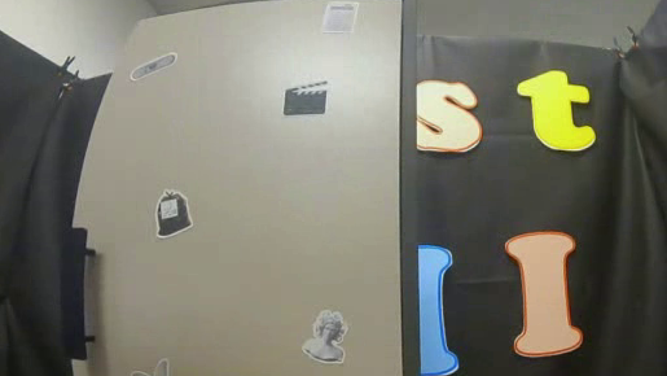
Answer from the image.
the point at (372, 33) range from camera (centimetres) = 44
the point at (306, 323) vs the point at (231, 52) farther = point at (231, 52)
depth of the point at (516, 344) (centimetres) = 76
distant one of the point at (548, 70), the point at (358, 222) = point at (548, 70)
